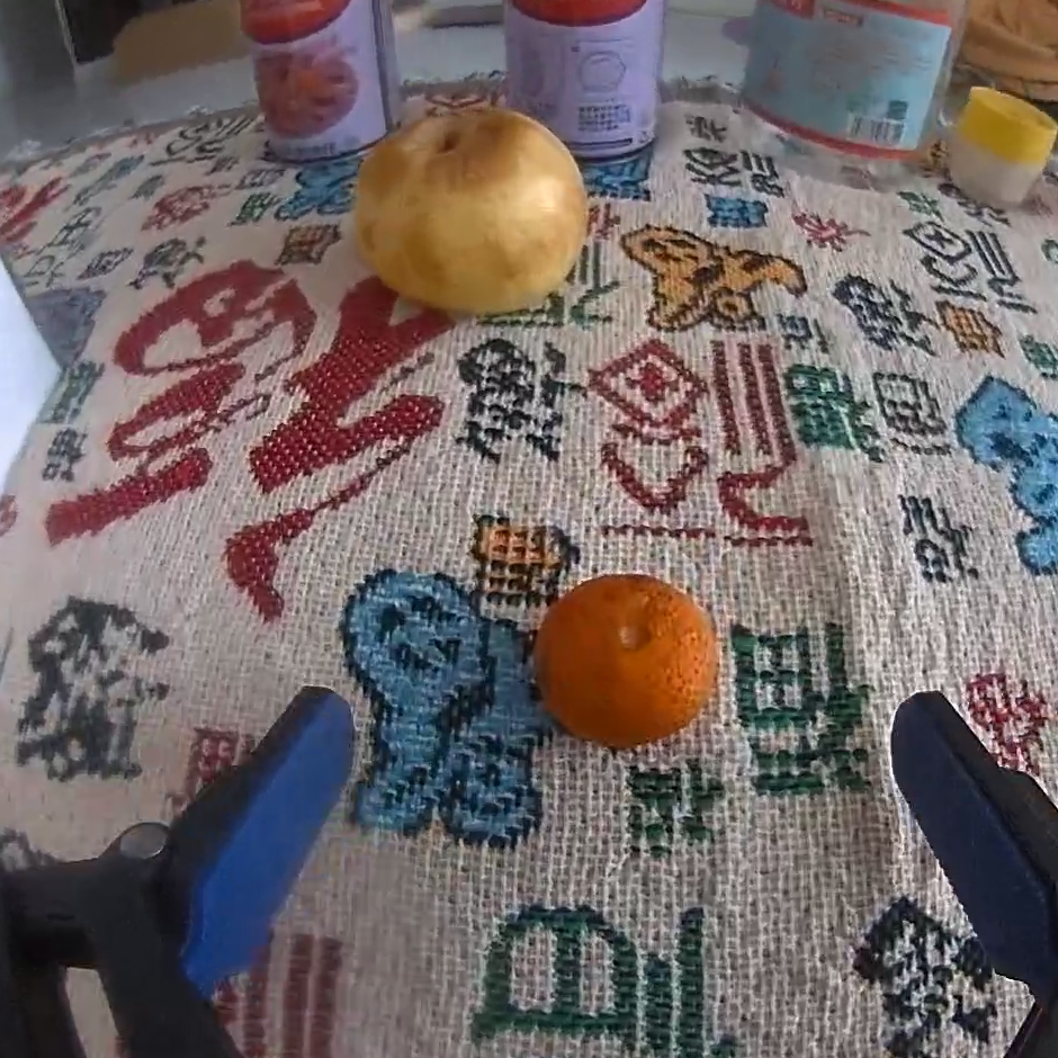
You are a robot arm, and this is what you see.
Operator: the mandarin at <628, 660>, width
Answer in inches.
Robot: 1.2 in
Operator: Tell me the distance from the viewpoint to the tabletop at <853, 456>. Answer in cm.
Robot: 16.6 cm
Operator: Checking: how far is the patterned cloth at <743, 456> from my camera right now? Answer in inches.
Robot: 6.5 in
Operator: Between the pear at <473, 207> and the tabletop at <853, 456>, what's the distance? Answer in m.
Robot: 0.112 m
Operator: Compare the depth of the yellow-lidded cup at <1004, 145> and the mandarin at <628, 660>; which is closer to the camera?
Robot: the mandarin
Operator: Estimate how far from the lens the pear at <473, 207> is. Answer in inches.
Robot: 6.1 in
